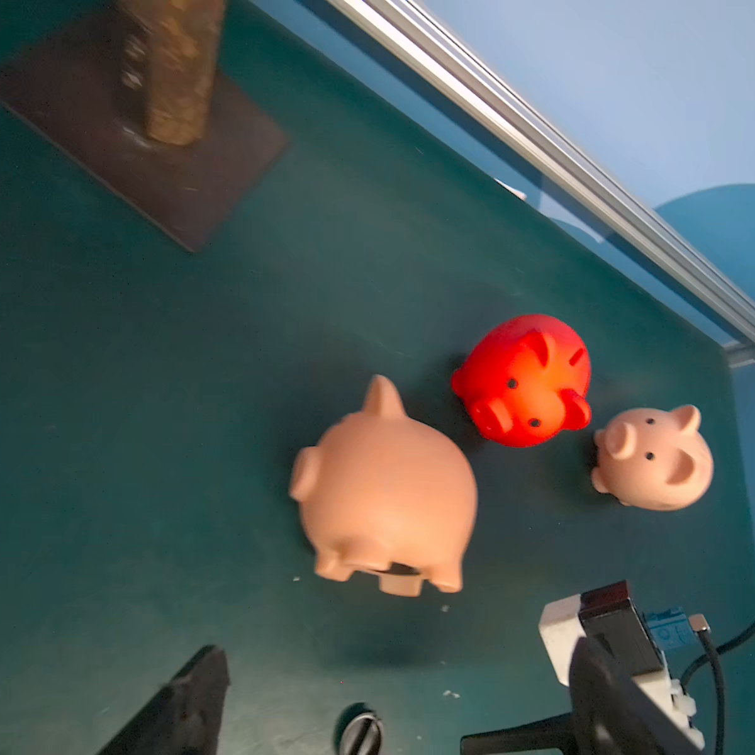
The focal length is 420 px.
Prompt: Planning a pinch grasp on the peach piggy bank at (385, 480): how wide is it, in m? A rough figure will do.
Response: Approximately 0.11 m.

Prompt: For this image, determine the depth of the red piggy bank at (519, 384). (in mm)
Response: Around 334 mm.

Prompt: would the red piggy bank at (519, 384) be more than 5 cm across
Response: Yes.

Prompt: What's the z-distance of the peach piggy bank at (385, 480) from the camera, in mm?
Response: About 241 mm from the camera.

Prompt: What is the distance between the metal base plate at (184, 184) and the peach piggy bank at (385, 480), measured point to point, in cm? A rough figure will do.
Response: Approximately 24 cm.

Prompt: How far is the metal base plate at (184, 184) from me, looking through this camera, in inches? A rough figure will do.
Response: About 12 in.

